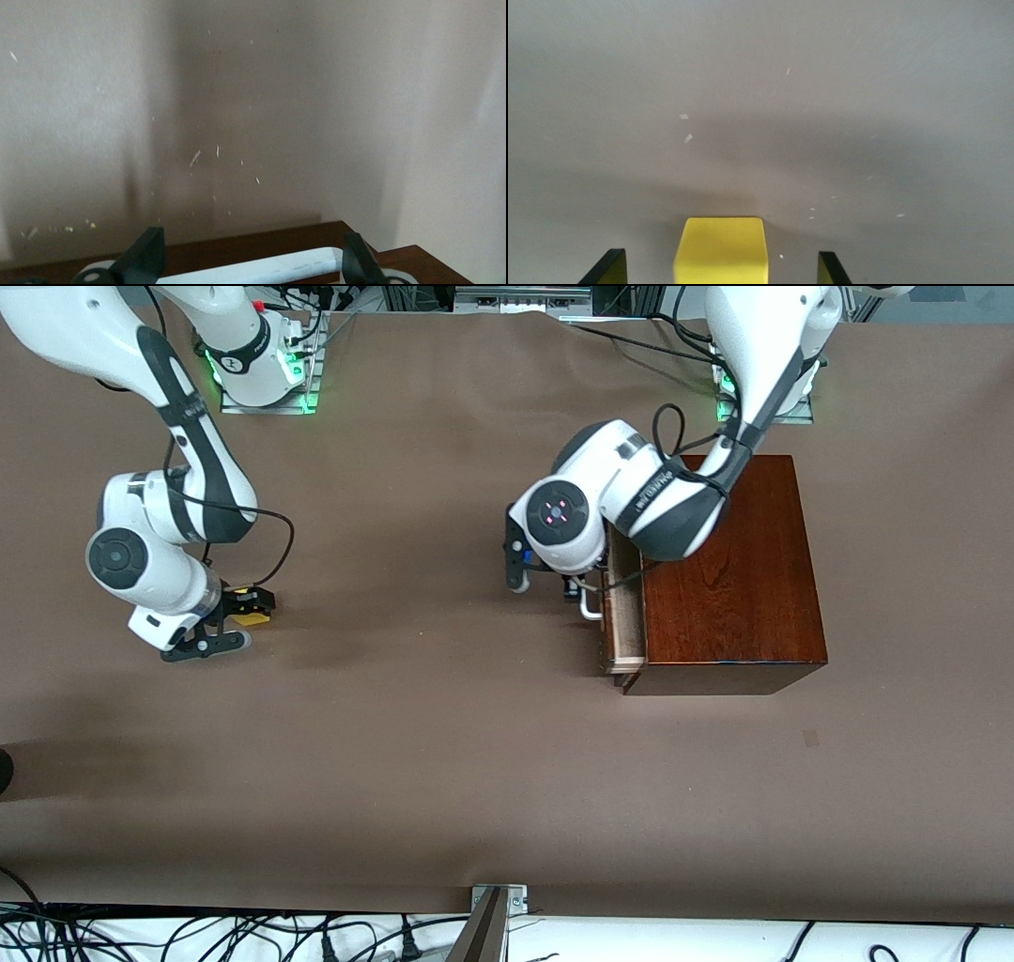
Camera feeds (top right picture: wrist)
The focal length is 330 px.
**how far left-right is the block at (721, 273) relative to the hand
Measure in metres.**
Left by 0.002 m

**From where this photo was taken, how far away is the block at (721, 273)?
A) 0.106 m
B) 0.162 m
C) 0.046 m
D) 0.070 m**
B) 0.162 m

